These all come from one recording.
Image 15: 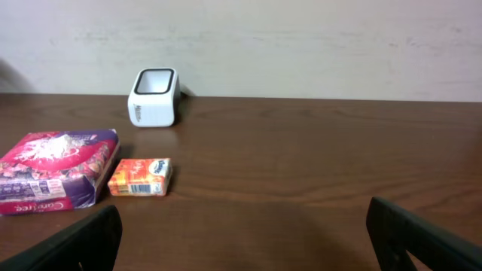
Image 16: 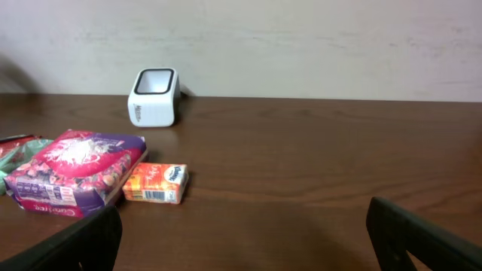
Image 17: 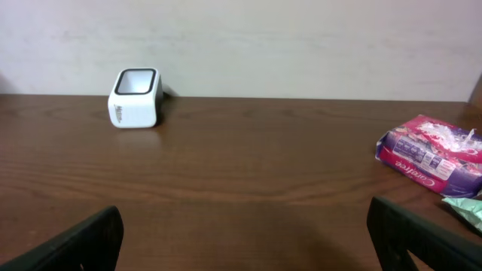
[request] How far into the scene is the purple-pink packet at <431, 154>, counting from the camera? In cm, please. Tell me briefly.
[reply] I'd estimate 32.8cm.
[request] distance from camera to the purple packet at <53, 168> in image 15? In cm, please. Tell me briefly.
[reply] 28.7cm or so.
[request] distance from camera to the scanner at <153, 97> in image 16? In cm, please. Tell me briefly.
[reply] Looks like 46.5cm.
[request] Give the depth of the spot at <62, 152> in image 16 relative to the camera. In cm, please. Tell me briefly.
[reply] About 31.0cm from the camera.
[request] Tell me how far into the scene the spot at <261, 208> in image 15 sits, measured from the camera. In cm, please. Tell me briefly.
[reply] I'd say 30.7cm.
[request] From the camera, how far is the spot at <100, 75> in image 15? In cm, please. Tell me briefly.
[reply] 61.2cm.
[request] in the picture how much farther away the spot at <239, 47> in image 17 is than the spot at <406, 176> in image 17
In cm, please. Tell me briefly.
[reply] 18.7cm.
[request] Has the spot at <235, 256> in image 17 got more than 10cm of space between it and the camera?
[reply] yes
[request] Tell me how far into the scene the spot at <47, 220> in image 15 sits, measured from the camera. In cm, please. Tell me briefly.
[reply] I'd say 29.5cm.
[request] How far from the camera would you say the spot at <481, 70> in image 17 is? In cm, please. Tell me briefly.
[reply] Depth: 56.0cm.
